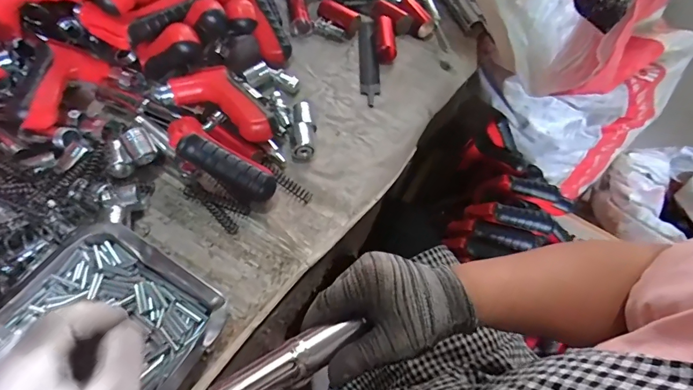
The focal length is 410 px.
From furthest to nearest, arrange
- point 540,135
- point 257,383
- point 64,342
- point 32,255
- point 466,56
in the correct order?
point 540,135 > point 466,56 > point 32,255 > point 257,383 > point 64,342

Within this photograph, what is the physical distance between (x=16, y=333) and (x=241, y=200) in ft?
0.724

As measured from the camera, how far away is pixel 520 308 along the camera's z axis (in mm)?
336

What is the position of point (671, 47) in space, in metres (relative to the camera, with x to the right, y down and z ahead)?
(0.493, -0.224, 0.614)

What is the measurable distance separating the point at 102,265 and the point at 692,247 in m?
0.510

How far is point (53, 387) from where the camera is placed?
0.203m

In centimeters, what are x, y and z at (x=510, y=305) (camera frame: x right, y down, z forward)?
(13.6, 9.1, 33.6)

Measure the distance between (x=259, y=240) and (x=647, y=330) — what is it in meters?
0.332

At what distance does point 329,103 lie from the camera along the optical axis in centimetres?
53.2

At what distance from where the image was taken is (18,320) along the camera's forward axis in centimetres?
34.7

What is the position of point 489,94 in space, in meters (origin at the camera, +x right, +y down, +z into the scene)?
(0.271, -0.190, 0.770)

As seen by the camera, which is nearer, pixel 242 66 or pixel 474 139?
pixel 242 66

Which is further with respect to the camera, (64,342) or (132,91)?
(132,91)

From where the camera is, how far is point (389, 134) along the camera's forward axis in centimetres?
51.3

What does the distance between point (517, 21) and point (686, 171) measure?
0.712m

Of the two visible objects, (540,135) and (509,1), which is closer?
(509,1)

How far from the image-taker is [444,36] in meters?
0.613

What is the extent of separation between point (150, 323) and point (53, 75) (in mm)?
302

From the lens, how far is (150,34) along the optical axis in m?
0.493

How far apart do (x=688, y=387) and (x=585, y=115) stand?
0.586 m

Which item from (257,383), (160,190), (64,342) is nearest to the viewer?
(64,342)

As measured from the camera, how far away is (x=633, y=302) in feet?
1.019

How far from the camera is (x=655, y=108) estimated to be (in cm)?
68.0
